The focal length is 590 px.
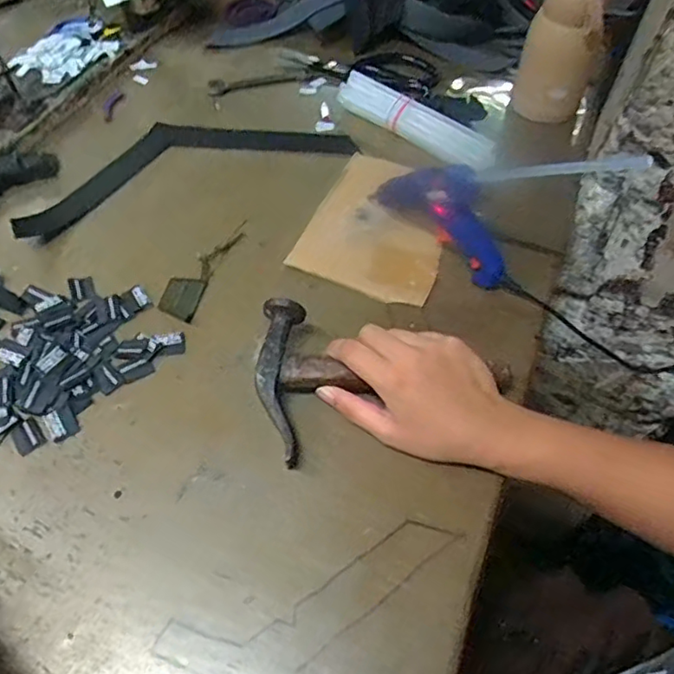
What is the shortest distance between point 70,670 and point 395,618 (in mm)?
190

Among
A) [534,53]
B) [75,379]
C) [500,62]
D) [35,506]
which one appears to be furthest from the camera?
[500,62]

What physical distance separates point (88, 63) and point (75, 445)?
47.5 cm

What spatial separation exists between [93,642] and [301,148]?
47.3 cm

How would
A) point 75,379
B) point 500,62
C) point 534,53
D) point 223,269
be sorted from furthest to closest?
1. point 500,62
2. point 534,53
3. point 223,269
4. point 75,379

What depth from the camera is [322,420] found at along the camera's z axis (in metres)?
0.441

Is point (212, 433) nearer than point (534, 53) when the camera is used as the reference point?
Yes

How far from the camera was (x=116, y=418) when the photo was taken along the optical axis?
1.435ft

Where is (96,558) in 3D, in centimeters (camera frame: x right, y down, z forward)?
(-15.3, 14.1, 38.1)

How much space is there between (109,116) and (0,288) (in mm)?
263

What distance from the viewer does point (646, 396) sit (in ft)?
2.191

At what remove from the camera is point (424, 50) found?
0.739m

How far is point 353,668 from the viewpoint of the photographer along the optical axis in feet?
1.134

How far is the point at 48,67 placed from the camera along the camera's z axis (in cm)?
66.3

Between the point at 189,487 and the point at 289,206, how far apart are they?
281mm

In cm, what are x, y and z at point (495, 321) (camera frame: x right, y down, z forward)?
(13.4, -1.3, 49.5)

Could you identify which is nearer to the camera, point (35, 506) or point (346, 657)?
point (346, 657)

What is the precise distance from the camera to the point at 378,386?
1.334ft

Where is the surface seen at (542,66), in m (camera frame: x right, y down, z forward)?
(0.244, -0.321, 0.684)

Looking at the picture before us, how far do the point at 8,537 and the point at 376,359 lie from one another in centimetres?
26.6

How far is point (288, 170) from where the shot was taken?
59.6 cm

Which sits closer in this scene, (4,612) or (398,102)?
(4,612)

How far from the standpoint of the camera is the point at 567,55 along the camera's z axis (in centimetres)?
62.7
